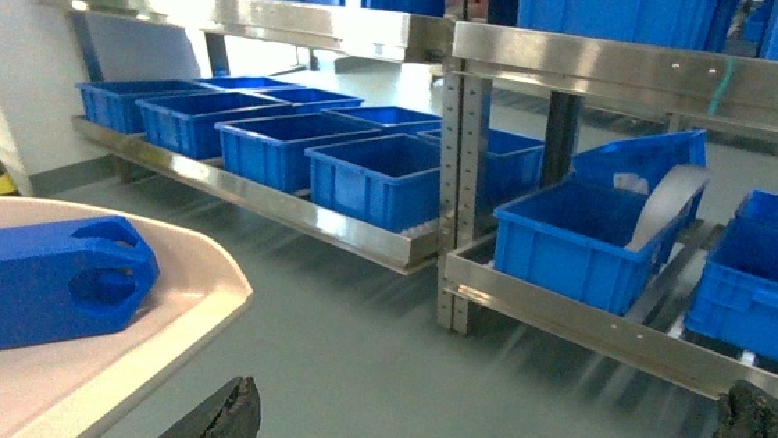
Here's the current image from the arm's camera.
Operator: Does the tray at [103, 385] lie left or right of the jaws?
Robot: Left
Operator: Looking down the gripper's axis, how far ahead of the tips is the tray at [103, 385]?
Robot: 9.9 centimetres
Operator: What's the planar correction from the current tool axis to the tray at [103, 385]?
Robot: Left: 15.0 centimetres, then down: 8.7 centimetres
